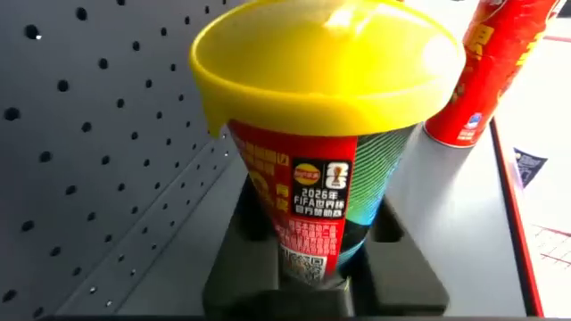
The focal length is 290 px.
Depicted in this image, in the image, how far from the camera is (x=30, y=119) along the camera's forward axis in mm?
128

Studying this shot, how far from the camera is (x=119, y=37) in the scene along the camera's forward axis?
15.6 cm

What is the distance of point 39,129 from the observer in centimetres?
13.2

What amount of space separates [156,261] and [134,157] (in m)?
0.09

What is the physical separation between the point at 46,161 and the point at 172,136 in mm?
91

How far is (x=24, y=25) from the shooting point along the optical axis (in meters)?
0.12

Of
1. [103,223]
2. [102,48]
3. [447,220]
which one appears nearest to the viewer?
[102,48]

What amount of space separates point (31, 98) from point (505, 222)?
0.35 metres

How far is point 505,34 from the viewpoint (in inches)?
10.31

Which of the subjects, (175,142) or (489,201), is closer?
(175,142)

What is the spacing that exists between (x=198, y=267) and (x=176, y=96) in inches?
5.22

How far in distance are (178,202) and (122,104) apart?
0.335 ft

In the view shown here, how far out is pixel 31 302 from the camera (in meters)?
0.15

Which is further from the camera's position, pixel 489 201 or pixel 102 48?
pixel 489 201

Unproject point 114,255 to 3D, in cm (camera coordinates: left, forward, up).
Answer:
(11.3, 19.3, -5.7)

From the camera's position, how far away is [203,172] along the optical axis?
0.909 feet

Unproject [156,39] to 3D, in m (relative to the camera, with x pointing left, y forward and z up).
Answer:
(0.080, 0.181, 0.081)

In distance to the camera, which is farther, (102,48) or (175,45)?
(175,45)

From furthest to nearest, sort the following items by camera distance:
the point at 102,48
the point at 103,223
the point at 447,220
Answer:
1. the point at 447,220
2. the point at 103,223
3. the point at 102,48

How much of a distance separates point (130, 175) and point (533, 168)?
2.142 feet

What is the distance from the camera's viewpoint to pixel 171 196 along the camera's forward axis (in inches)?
9.37

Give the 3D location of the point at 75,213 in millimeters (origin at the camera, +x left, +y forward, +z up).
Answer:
(115, 160, -24)

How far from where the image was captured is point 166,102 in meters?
0.21
